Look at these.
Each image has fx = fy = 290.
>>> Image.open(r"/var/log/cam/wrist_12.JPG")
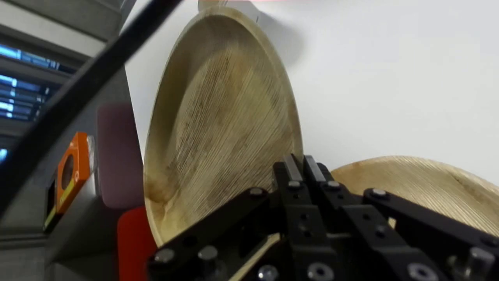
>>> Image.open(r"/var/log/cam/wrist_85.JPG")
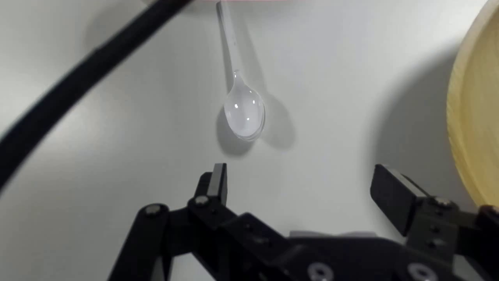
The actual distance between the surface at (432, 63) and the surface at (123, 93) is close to 0.318 m.
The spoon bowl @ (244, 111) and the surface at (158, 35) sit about 0.144 m from each other.
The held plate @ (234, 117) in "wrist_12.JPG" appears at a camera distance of 0.242 m.
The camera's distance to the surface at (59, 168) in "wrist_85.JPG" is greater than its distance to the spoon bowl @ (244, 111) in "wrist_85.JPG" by 0.060 m.
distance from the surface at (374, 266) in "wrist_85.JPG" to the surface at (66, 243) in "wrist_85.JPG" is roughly 0.354 m
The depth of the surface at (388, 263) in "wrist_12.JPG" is 0.076 m.
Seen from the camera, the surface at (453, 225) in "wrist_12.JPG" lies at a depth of 0.102 m.
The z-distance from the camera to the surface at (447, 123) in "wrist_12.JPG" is 0.300 m.
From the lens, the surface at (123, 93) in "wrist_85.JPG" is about 0.328 m away.
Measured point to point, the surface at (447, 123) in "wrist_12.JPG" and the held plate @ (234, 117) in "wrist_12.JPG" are 0.228 m apart.
